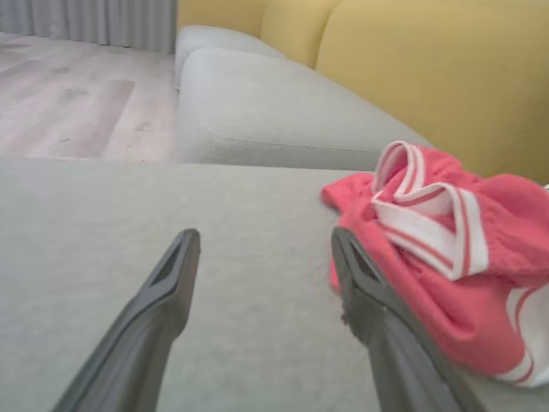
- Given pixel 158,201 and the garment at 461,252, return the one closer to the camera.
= garment at 461,252
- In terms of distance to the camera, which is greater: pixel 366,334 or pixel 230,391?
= pixel 230,391
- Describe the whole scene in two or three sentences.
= Two dark gripper fingers reach over a grey sofa seat, with a crumpled pinkish-red piece of fabric with white striped trim lying on the right. Yellow back cushions run along the sofa behind it. Pale wooden flooring and a grey, vertically ridged surface like a curtain are visible at the upper left.
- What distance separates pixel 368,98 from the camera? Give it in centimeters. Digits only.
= 113.1
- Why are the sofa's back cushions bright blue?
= The sofa's back cushions are yellow, not blue.
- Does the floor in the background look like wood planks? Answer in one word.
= Yes
